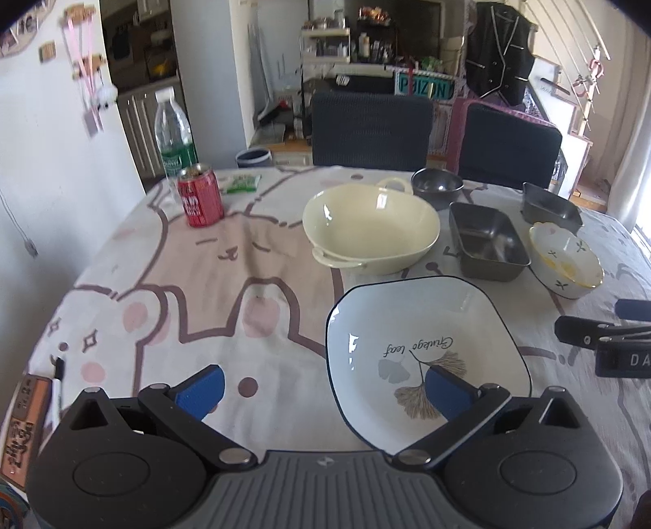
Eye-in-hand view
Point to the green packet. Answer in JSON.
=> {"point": [243, 182]}
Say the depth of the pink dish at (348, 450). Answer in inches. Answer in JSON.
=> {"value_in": null}
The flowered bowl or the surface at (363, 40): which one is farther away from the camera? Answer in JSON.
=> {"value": "surface at (363, 40)"}
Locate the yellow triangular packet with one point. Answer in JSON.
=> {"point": null}
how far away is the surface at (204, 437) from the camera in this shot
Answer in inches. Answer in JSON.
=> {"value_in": 2.6}
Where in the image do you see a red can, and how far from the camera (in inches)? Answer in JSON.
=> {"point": [199, 196], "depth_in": 17.0}
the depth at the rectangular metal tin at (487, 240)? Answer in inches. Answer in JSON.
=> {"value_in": 17.3}
